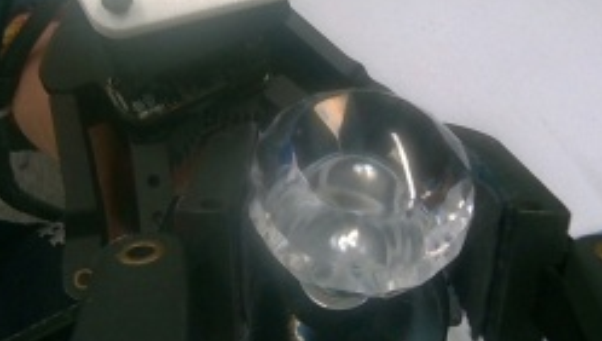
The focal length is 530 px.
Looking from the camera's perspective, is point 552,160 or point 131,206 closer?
point 131,206

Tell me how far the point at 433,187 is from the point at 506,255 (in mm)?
14

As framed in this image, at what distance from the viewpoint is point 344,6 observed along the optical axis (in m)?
0.399

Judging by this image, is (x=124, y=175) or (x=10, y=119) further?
(x=10, y=119)

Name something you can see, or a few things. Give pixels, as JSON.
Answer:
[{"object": "clear knob", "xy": [363, 192]}]

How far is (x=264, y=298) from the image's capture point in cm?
9.1

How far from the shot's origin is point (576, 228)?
26.3 cm

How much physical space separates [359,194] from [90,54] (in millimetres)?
99

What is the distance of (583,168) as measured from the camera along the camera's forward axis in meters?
0.290

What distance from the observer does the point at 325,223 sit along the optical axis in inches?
3.07

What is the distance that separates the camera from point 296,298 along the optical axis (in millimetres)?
89

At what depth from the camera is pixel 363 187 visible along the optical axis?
0.080 metres

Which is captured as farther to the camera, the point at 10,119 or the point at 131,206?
the point at 10,119

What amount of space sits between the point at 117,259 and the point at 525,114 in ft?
0.984

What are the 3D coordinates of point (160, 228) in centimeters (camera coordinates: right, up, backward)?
(-3.5, -1.5, -13.3)

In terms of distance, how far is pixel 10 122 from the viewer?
0.678 ft

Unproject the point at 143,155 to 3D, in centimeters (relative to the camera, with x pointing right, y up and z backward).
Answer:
(-4.3, 0.4, -14.5)

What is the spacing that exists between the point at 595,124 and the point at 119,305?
1.055ft
